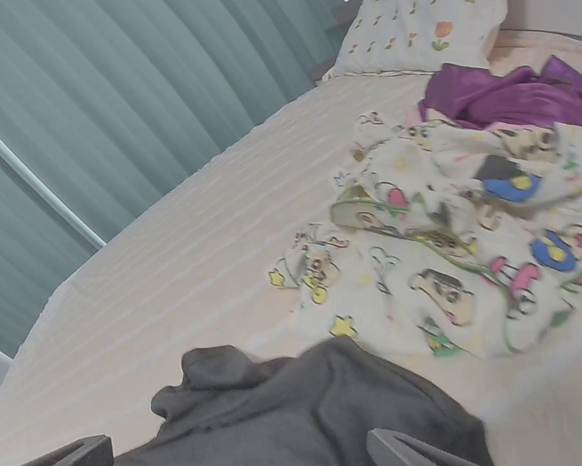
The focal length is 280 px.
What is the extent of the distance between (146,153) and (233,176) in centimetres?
82.6

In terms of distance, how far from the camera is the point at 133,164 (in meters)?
1.287

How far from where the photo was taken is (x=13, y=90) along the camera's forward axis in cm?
91.1

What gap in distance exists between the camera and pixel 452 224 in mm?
198

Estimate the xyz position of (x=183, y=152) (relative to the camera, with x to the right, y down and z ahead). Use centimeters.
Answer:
(-52.1, -42.4, 134.9)

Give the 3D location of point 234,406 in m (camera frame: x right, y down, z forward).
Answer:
(-0.044, 0.145, 0.203)

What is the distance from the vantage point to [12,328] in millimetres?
1356

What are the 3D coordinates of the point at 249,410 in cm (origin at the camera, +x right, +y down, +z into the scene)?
(-3.0, 14.2, 19.5)

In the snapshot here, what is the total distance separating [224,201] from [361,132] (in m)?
0.374

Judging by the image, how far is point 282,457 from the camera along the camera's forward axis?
0.156m

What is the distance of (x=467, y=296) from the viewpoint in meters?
0.178

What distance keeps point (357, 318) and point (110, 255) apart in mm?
977

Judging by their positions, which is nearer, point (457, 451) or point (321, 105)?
point (457, 451)

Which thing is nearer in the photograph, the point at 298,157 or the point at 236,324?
the point at 236,324

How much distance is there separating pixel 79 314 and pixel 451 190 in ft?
2.791

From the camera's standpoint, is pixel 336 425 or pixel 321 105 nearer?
pixel 336 425

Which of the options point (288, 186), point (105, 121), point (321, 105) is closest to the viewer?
point (288, 186)

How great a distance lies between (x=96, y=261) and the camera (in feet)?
3.131

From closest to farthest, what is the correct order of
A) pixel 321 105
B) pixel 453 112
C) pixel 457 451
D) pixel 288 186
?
pixel 457 451 < pixel 453 112 < pixel 288 186 < pixel 321 105

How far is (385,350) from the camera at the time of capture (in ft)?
0.627

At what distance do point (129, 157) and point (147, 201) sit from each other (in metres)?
0.252

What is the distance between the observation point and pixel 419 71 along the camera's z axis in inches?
25.84

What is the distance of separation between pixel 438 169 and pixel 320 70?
4.344 feet
